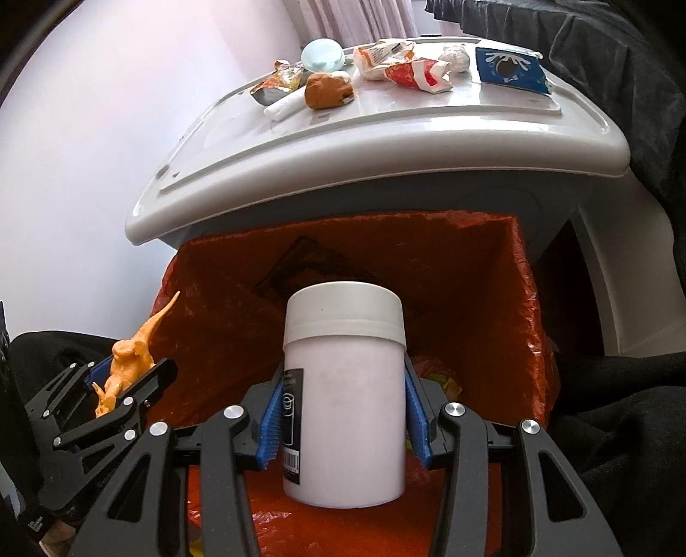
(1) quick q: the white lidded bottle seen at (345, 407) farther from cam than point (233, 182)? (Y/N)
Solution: N
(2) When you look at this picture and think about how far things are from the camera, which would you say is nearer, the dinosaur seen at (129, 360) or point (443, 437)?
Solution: Out of the dinosaur seen at (129, 360) and point (443, 437), closest to the camera is point (443, 437).
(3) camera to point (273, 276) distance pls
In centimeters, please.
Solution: The camera sees point (273, 276) at a depth of 30.3 centimeters.
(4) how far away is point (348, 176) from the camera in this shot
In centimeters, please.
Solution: The depth of point (348, 176) is 18.3 centimeters.
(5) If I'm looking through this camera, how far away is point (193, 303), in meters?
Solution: From the lens, point (193, 303) is about 0.303 meters away.
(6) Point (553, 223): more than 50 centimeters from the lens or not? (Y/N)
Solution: N
